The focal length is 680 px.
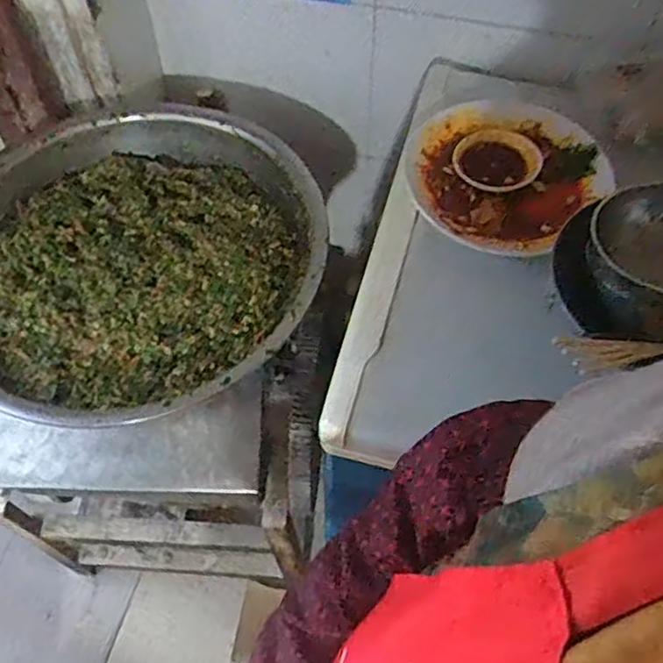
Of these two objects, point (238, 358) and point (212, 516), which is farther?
point (212, 516)

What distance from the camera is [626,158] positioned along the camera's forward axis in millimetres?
682

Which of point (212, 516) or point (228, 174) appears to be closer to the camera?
point (228, 174)

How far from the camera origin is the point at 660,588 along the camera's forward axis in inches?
8.87

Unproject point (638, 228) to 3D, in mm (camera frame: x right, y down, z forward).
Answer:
(257, -86, 568)

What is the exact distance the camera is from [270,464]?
94.0 centimetres

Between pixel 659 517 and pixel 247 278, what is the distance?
576 mm

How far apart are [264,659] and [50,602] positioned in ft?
3.27

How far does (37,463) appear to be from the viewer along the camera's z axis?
779 millimetres

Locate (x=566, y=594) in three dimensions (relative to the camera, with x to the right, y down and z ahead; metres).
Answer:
(0.084, 0.094, 0.242)

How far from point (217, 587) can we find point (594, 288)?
978 millimetres

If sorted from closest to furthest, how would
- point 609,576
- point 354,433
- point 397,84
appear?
point 609,576
point 354,433
point 397,84

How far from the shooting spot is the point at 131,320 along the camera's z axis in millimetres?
742

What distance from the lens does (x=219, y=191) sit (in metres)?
0.80

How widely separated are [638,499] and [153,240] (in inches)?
25.97

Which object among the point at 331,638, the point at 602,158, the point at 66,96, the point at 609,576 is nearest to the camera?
the point at 609,576

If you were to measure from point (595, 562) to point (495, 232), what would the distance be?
45.7 cm

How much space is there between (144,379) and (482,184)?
397 mm

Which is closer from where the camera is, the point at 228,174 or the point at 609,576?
the point at 609,576

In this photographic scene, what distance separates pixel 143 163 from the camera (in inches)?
33.28

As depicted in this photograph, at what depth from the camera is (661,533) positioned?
9.06 inches

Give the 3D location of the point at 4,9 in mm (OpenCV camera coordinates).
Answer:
(-406, -400, 842)

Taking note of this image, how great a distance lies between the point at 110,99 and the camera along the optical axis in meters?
0.91
